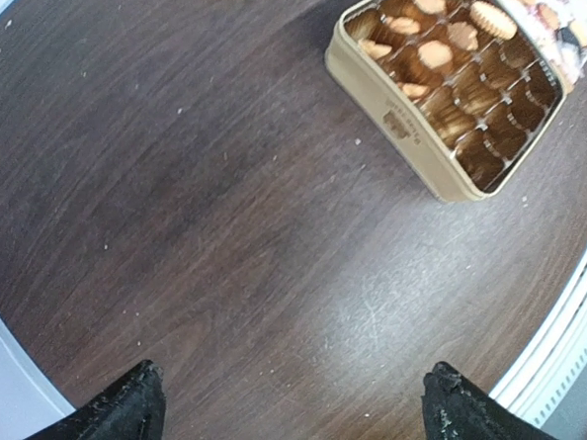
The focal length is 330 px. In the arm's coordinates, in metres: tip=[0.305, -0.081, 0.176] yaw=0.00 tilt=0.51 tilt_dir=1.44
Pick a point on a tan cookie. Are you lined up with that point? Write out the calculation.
Tan cookie: pixel (486, 15)
Where the gripper would land: (278, 295)
Error right in the image ≈ 0.182 m
Error up in the image ≈ 0.241 m
Image right, in the arm's axes = (cos(yaw), sin(yaw)) = (cos(0.00), sin(0.00)) = (1.000, 0.000)
Image up, in the arm's axes = (-sin(yaw), cos(yaw)) = (0.000, 1.000)
Move = error right × image right + error up × image up = 0.182 × (1.000, 0.000) + 0.241 × (0.000, 1.000) = (0.182, 0.241) m
New position = tip + move = (0.305, -0.081) + (0.182, 0.241) = (0.487, 0.160) m
Length of the move = √(0.182² + 0.241²) = 0.302 m
Lined up (within 0.02 m)? 0.302 ≥ 0.02, so no
